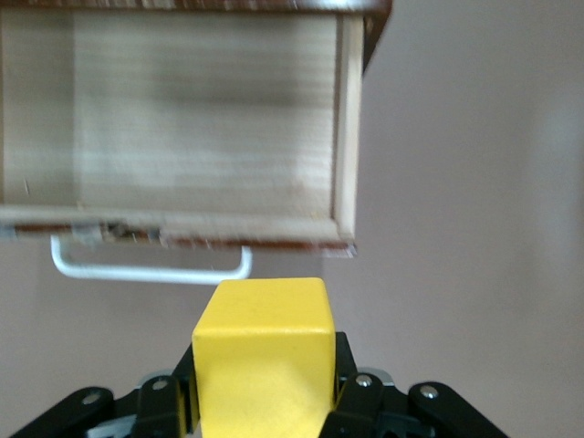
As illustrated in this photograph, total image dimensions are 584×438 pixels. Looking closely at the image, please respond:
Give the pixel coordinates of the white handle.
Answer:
[151,270]

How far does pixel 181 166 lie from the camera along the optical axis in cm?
31.5

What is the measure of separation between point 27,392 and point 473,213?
23.00 inches

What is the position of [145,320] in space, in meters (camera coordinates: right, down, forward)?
(-0.181, 0.122, 0.429)

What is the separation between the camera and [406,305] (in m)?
0.426

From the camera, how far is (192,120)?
31.4 cm

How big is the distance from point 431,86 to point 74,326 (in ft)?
1.724

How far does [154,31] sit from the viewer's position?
1.020 feet

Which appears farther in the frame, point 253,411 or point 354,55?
point 354,55

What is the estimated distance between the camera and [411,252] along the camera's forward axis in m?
0.426

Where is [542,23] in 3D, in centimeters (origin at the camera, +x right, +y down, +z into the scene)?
(30.2, -24.0, 42.7)

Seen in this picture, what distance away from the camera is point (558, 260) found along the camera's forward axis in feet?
1.389

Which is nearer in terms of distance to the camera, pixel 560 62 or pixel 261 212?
pixel 261 212

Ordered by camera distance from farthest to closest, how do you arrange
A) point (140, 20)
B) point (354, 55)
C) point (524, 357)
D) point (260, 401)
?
1. point (524, 357)
2. point (140, 20)
3. point (354, 55)
4. point (260, 401)

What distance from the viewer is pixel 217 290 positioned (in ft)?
0.527

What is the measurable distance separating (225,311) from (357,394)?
5.9 centimetres

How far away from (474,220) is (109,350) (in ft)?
1.548

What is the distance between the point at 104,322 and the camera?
42.9cm
